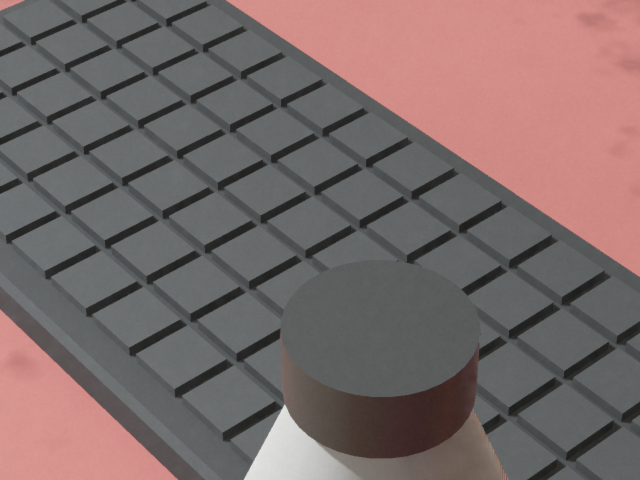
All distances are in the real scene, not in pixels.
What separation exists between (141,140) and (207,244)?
50mm

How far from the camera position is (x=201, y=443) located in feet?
1.347

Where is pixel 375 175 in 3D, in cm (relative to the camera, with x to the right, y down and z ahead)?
(1.6, -1.8, 48.8)

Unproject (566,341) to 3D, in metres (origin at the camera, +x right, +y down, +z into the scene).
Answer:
(0.061, 0.025, 0.432)

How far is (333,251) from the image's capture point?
459 mm

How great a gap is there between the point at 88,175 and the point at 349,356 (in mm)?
241

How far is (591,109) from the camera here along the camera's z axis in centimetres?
53.5

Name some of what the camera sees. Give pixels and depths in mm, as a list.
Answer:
- keyboard [252, 197]: 476 mm

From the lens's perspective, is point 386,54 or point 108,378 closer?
point 108,378

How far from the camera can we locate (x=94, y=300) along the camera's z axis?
1.459 feet

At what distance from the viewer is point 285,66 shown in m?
0.524

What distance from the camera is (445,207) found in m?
0.472

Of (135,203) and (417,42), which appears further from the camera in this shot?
(417,42)

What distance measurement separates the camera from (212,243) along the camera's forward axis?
46.3 cm

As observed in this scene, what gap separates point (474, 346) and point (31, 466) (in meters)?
0.196

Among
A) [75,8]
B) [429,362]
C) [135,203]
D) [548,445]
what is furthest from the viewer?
[75,8]

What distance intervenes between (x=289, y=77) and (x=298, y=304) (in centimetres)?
26.2

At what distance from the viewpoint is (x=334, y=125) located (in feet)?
1.650
